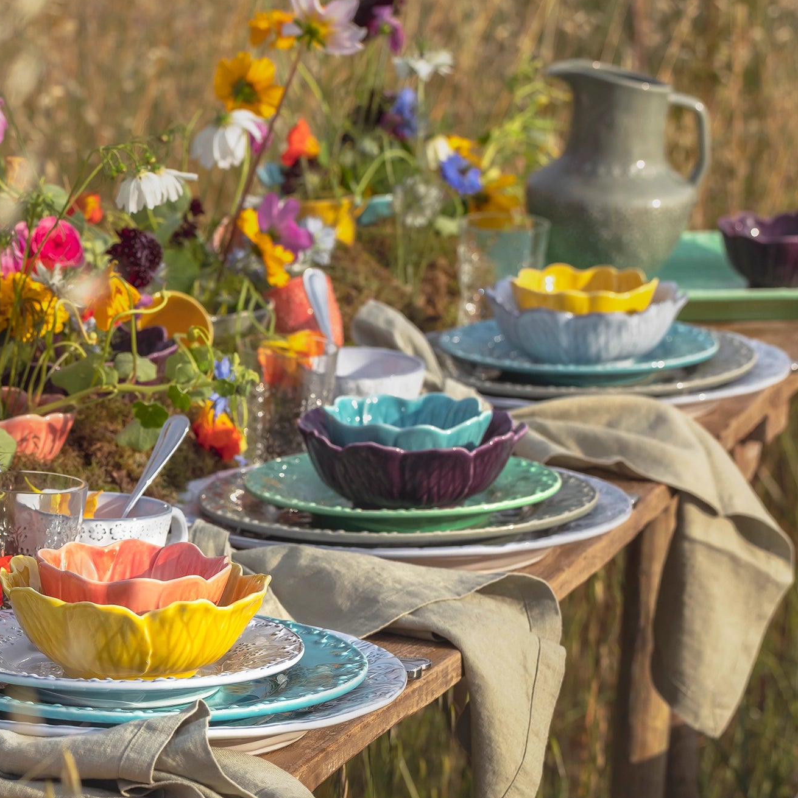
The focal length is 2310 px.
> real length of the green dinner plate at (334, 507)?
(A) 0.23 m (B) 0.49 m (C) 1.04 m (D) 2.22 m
A
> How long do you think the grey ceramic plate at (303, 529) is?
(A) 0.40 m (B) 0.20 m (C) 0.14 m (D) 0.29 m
D
